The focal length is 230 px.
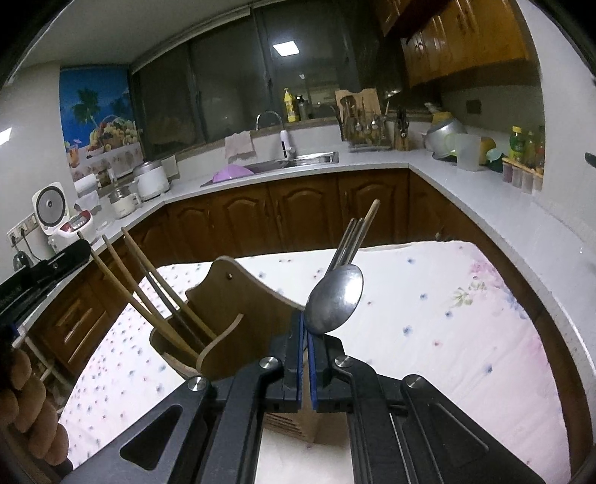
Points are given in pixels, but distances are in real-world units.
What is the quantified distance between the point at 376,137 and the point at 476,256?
45.46 inches

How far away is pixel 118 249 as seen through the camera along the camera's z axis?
36.48 inches

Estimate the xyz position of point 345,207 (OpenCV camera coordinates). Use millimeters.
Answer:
(241, -178, 1148)

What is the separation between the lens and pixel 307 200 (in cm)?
116.5

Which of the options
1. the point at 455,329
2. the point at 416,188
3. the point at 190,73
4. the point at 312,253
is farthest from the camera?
the point at 190,73

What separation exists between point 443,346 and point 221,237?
4.270 ft

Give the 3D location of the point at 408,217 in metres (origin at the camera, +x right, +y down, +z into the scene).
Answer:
(0.571, -0.134, 1.111)

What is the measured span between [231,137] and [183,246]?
0.86 meters

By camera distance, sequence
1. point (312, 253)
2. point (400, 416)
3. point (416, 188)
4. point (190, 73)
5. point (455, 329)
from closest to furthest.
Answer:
1. point (400, 416)
2. point (455, 329)
3. point (312, 253)
4. point (416, 188)
5. point (190, 73)

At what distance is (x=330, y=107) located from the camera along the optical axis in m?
1.46

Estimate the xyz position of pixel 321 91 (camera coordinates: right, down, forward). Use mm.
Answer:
(170, -1116, 1454)

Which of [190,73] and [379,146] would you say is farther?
[190,73]

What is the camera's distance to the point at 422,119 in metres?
1.28

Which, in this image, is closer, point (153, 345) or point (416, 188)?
point (153, 345)

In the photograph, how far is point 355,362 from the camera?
0.08 metres

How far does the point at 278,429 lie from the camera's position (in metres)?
0.17

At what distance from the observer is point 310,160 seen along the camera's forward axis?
4.357ft

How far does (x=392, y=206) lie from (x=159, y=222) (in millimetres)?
1339

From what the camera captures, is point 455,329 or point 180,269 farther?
point 180,269

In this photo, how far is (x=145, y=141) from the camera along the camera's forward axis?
69.83 inches

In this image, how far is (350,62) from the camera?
129.8 cm

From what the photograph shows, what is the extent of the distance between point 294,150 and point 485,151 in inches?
46.30

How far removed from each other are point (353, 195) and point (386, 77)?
107.4 centimetres
